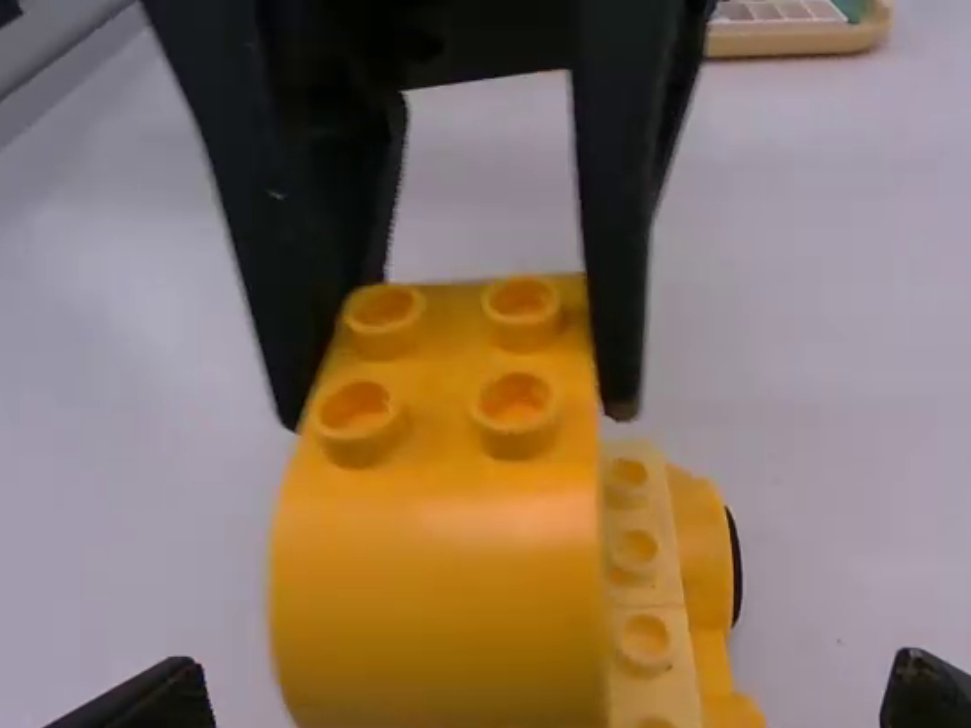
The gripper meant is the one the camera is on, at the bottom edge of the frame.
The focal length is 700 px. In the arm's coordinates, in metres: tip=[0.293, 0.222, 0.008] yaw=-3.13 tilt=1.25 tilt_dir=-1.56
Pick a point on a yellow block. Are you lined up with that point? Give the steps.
Yellow block: at (436, 539)
Where the gripper would land, going straight down: (544, 693)
Offset right in the picture: about -0.009 m
Offset up in the picture: about -0.004 m
Picture right, in the arm's axes = (cos(yaw), sin(yaw)) = (cos(-3.13), sin(-3.13)) = (-1.000, -0.012)
Picture up, in the arm's axes = (-sin(yaw), cos(yaw)) = (0.012, -1.000)
Move = offset right * picture right + offset up * picture up = -0.009 * (-1.000, -0.012) + (-0.004) * (0.012, -1.000) = (0.009, 0.004) m
Goal = tip + move = (0.293, 0.222) + (0.009, 0.004) = (0.302, 0.226) m
Length of the move = sqrt(0.009^2 + 0.004^2) = 0.010 m
Lined up (within 0.02 m)? 0.010 < 0.02, so yes
